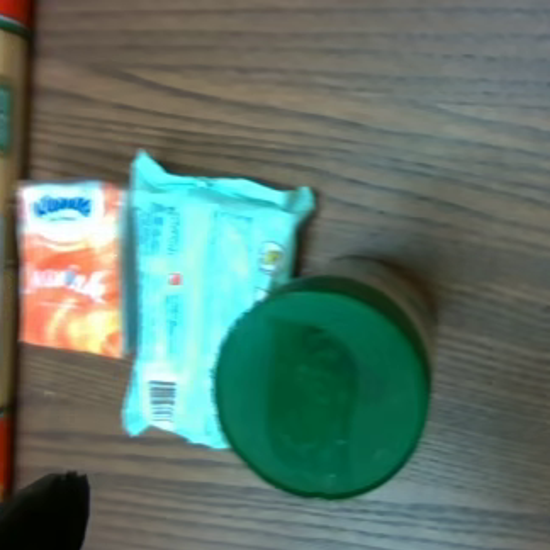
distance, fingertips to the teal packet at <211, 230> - 5.7 in
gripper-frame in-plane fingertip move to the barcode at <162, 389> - 2.8 in to the left, 2.5 in down
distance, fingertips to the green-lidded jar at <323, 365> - 2.7 in
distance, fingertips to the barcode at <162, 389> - 6.5 in
